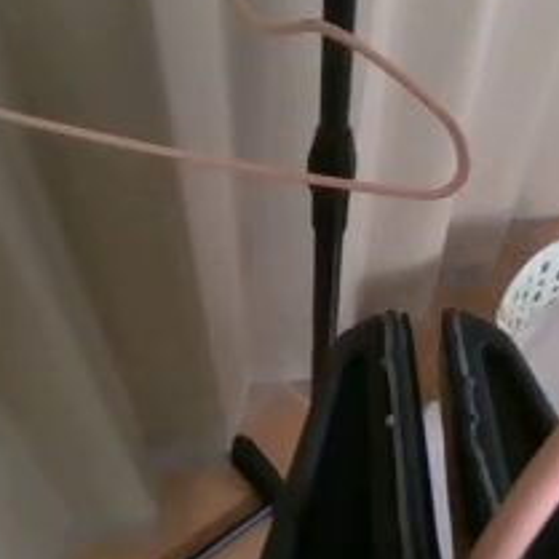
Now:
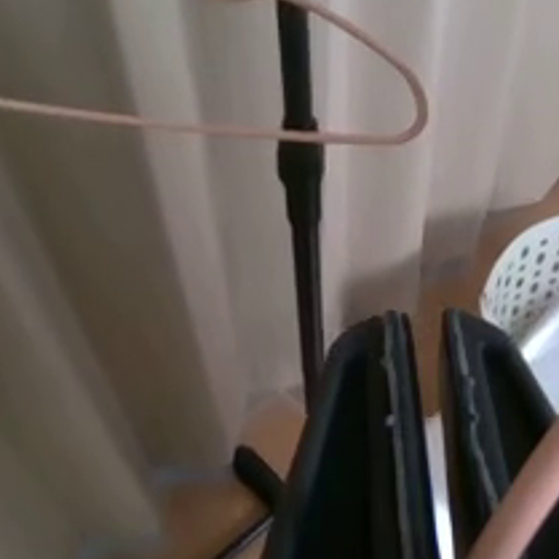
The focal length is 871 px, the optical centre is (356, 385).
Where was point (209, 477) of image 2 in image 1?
[207, 464]
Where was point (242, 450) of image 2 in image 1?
[240, 439]
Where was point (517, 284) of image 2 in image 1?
[534, 298]
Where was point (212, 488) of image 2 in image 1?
[209, 475]
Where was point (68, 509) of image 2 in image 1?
[62, 485]
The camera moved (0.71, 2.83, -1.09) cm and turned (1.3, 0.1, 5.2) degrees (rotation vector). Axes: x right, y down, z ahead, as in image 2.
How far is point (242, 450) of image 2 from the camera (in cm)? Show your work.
In image 1: (240, 439)
Lens distortion: small
Without the rotation = (240, 439) rotated by (-1.3, -0.1, -5.2) degrees = (245, 469)
Disparity in y = 469 - 450 = 19 px
Pixels from centre = 469 - 385 = 84 px
Depth = (focal length · move down - pixels from centre · move ahead) / disparity = (871 · 2.83 - 84 · (-1.09)) / 19 = (2464.93 - (-91.56)) / 19 = 2556.49 / 19 = 134.6 cm
